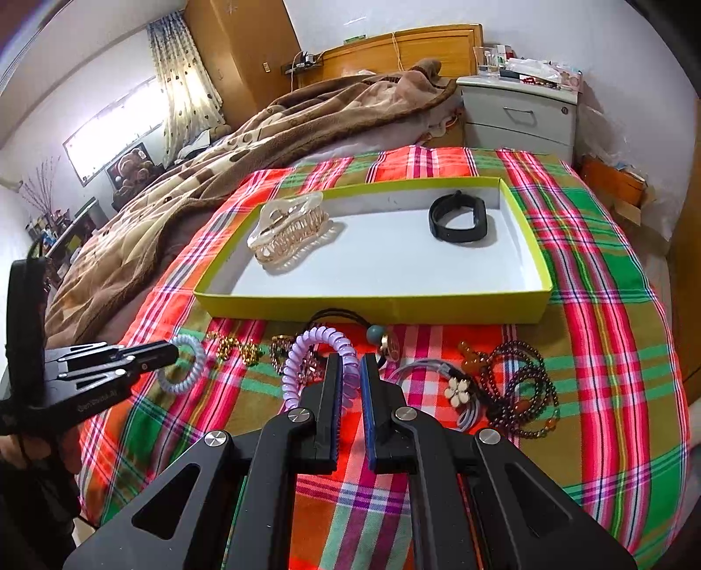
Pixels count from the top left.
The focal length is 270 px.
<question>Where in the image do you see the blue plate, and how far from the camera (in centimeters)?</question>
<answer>I don't see a blue plate.</answer>
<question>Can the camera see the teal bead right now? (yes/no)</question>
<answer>Yes.</answer>
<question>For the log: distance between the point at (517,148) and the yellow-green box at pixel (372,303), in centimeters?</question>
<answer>86.6 cm.</answer>
